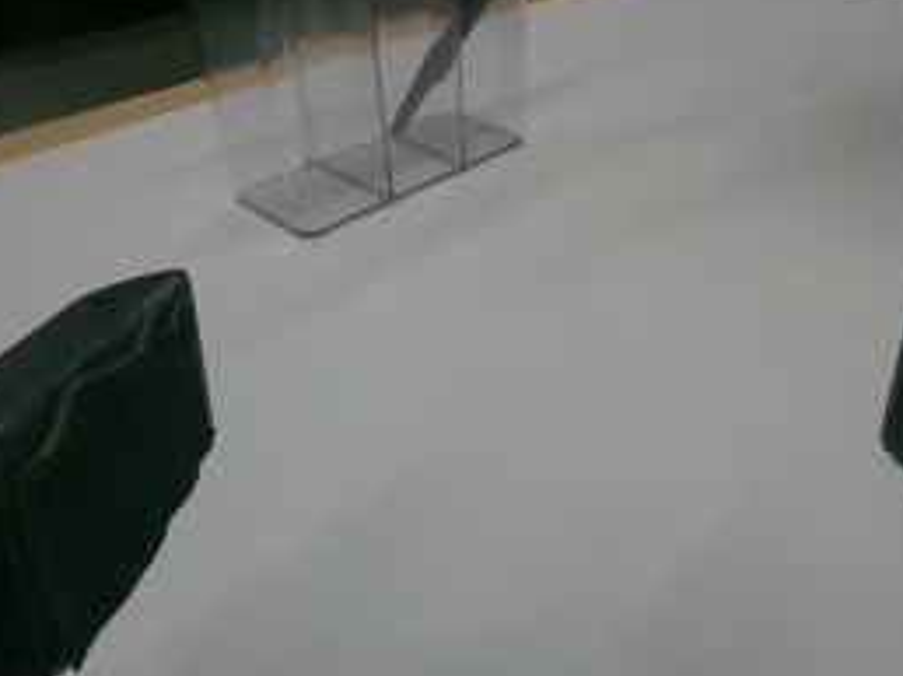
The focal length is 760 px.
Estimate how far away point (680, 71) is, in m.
0.451
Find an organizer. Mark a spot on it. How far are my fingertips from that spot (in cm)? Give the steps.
Where the fingertips would meet: at (527, 307), depth ≈ 10.8 cm
Organizer: at (355, 15), depth ≈ 26.9 cm
Forward = object depth − fingertip depth = 26.9 − 10.8 = 16.1 cm
Right of the fingertips ≈ -5.4 cm
Down from the fingertips ≈ -11.1 cm
Total distance = √(forward² + right² + down²) = √(16.1² + (-5.4)² + (-11.1)²) = 20.3 cm
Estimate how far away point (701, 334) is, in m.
0.245
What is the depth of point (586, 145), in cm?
36.8
